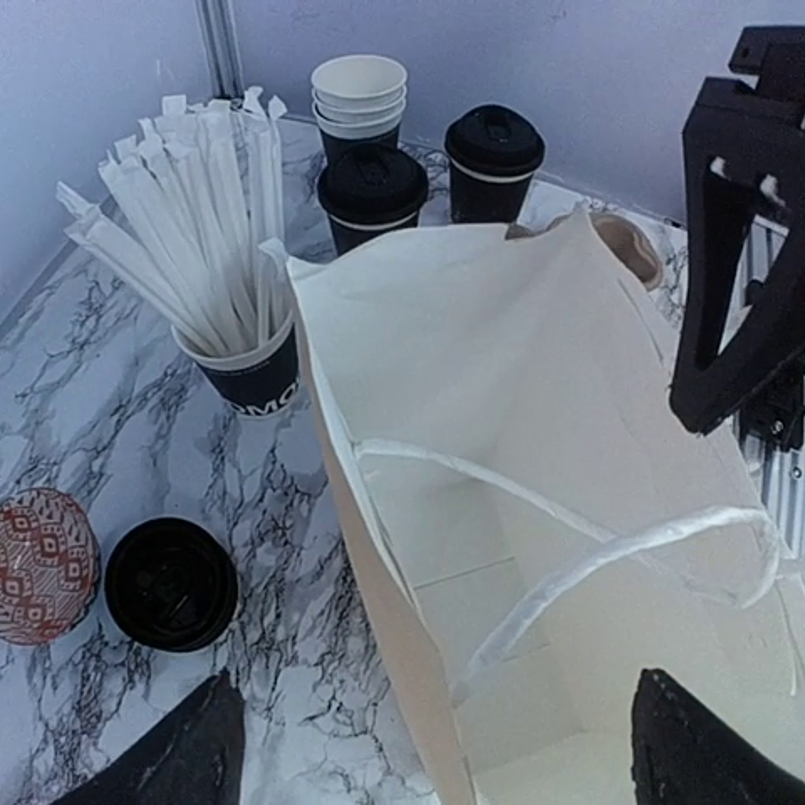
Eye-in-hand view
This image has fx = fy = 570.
how far should the hand go to the side and up or down to be in front of the takeout coffee cup near x=374, y=188
(in metres) Return JSON. Count right and down as positive.
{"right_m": -0.046, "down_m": -0.073}
In which direction and by how much should the end effector translate sideways to align with the bag near x=467, y=545? (in metres) Return JSON. Use signs: + is right.
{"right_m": 0.024}
My fingers vs the black lid near x=170, y=579: how far apart, left to right? (in metres) Return JSON. Positive means right.
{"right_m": -0.182}
